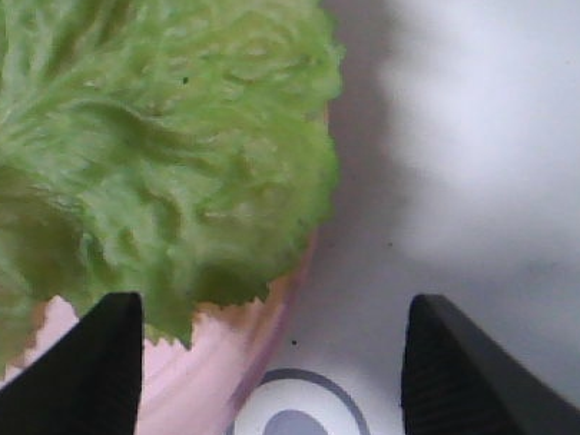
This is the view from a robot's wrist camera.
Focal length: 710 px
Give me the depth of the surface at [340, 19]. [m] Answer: Approx. 0.164 m.
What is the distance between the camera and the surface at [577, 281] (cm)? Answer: Approx. 15.2 cm.
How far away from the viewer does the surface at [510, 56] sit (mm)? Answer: Approx. 152 mm.
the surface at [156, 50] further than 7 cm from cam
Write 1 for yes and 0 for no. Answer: 1
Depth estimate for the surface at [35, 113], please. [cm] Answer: Approx. 14.9 cm.
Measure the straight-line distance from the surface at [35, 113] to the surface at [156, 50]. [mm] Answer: Approx. 31 mm.
